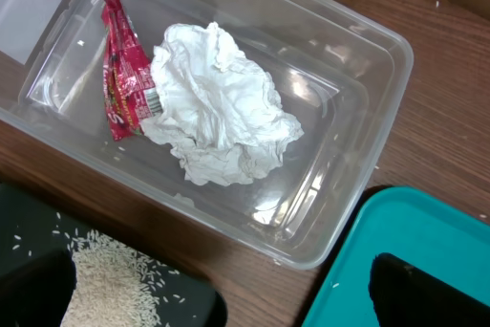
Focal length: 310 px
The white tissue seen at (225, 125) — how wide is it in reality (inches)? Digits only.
4.5
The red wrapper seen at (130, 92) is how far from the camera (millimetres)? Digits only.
297
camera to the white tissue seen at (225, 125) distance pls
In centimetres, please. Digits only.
28.8
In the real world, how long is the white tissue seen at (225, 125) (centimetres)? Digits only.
16.3
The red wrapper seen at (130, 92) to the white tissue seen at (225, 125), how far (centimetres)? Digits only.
9.8
